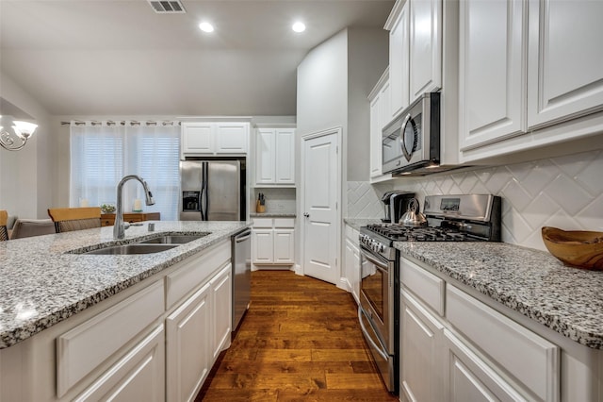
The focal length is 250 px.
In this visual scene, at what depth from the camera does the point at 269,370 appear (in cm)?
167

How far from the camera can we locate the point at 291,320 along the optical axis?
92.9 inches

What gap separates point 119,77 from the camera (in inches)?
173

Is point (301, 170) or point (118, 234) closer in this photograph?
point (118, 234)

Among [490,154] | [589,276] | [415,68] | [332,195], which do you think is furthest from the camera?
[332,195]

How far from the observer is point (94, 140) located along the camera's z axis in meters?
5.03

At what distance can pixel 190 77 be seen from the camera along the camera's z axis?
14.3 ft

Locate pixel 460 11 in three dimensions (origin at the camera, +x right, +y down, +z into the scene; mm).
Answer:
(847, -1008, 1353)

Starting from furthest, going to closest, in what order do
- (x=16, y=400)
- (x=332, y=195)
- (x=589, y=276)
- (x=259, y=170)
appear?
(x=259, y=170)
(x=332, y=195)
(x=589, y=276)
(x=16, y=400)

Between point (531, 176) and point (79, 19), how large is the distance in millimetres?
5054

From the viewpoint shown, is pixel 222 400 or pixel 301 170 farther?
pixel 301 170

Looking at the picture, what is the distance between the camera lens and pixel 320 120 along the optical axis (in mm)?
3578

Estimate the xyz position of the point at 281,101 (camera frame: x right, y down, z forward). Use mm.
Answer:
(-378, -1857, 4738)

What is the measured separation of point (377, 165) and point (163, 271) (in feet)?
7.95

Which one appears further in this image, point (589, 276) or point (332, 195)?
point (332, 195)

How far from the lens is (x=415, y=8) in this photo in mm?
1704

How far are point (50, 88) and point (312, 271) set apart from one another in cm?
563

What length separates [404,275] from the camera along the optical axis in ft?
4.35

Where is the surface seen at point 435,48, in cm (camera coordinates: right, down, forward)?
(76, -86, 144)

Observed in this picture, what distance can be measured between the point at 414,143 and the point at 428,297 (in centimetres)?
99

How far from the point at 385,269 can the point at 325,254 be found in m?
2.02

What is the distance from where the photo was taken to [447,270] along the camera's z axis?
91cm

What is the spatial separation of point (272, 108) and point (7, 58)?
430 centimetres
